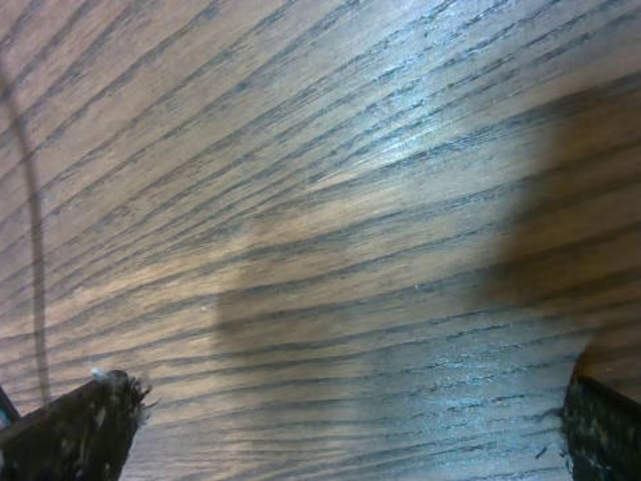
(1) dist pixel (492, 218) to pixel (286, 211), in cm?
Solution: Around 4.8 cm, point to point.
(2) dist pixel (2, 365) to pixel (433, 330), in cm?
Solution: Around 17.2 cm, point to point.
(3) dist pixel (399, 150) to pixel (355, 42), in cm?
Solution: Around 2.4 cm, point to point.
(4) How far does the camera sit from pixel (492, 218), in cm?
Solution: Pixel (492, 218) sits about 8.7 cm away.
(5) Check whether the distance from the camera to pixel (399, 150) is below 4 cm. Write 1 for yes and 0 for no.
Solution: 0
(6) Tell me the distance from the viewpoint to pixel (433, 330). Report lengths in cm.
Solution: It's roughly 10.0 cm from the lens.
